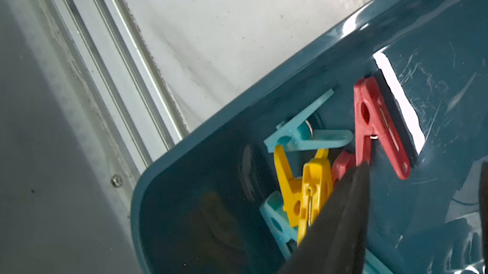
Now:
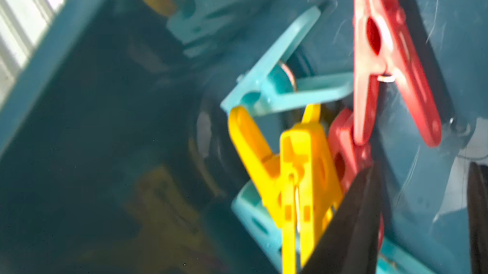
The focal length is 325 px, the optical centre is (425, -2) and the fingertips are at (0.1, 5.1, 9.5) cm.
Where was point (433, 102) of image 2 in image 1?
[404, 150]
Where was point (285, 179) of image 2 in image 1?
[303, 192]
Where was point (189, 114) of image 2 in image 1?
[240, 145]
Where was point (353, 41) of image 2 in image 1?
[353, 113]
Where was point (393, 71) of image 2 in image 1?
[377, 132]
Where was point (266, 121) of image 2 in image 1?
[292, 156]
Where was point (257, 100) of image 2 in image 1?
[289, 141]
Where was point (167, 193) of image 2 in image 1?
[215, 208]
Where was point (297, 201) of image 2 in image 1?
[309, 206]
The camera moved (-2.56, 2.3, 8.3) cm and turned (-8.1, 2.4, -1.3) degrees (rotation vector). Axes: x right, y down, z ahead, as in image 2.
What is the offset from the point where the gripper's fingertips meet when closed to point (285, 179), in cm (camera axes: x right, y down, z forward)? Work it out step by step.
In image 1: (303, 192)
Lens distortion: small, but non-square pixels can throw off triangulation
Depth by eye ~ 10.8 cm
Right of the camera ~ -4.7 cm
Down from the camera ~ 5.6 cm
From the fingertips = (right, down, depth) - fingertips = (-4.7, 5.6, 10.8) - (0.1, 5.1, 9.5) = (-4.8, 0.5, 1.3) cm
Between the fingers? maybe
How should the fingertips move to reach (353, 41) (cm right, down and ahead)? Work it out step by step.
In image 1: (353, 113)
Lens distortion: small, but non-square pixels can throw off triangulation
Depth by eye ~ 11.8 cm
Right of the camera ~ -2.6 cm
Down from the camera ~ 1.4 cm
From the fingertips = (right, down, depth) - fingertips = (-2.6, 1.4, 11.8) - (0.1, 5.1, 9.5) = (-2.7, -3.7, 2.3) cm
Between the fingers? no
